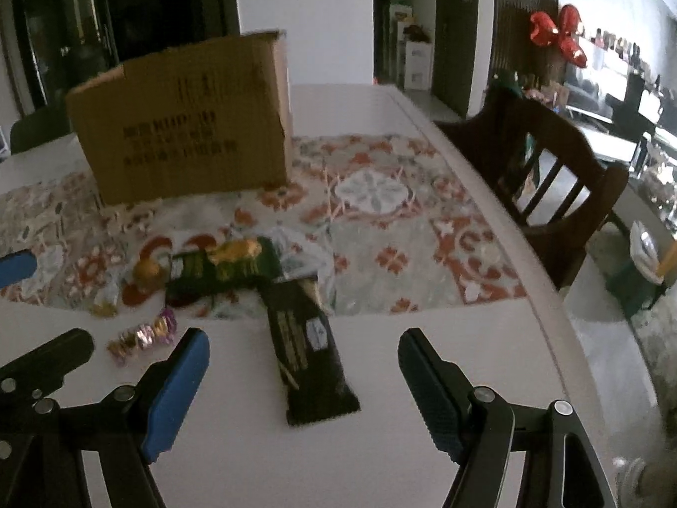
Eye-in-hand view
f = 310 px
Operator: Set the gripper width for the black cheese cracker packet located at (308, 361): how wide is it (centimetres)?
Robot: 3.4
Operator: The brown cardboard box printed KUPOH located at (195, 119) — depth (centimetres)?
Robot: 25.3
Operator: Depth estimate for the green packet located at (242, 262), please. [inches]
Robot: 8.7
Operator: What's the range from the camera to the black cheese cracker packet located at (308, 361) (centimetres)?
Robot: 16.3
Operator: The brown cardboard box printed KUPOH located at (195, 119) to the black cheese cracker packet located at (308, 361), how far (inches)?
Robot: 9.0
